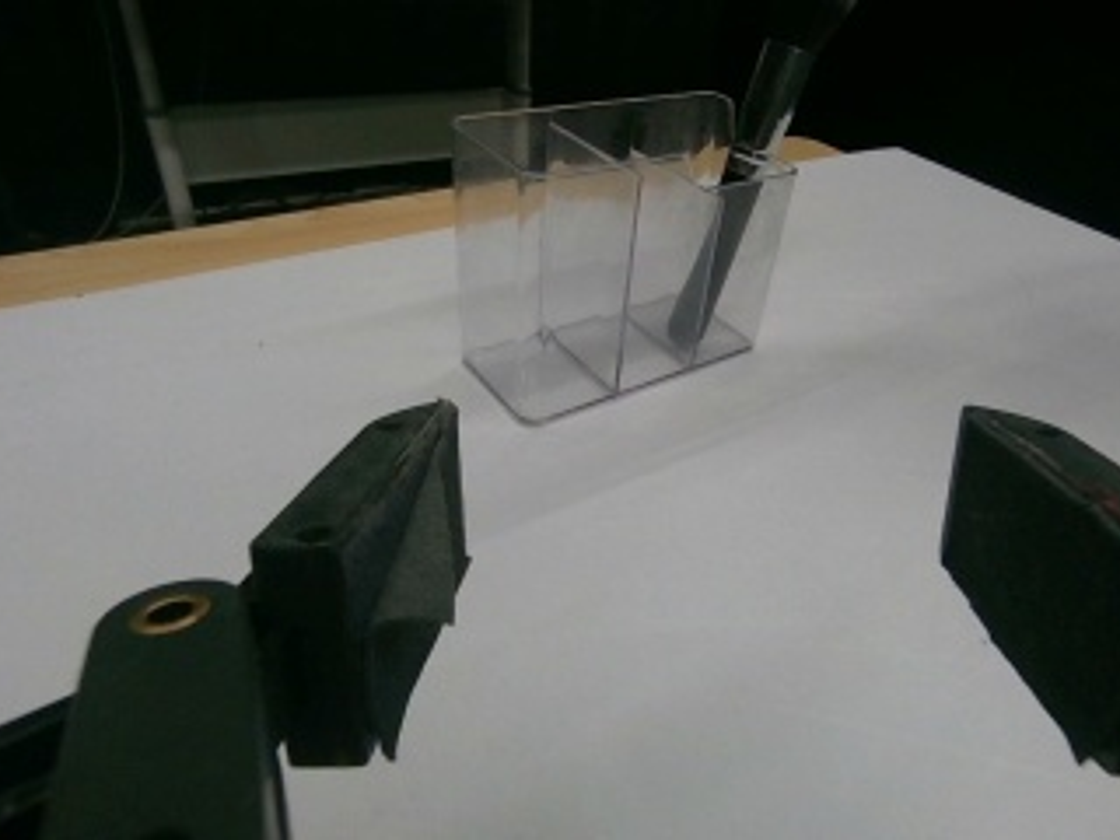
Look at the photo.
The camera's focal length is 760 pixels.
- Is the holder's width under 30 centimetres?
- yes
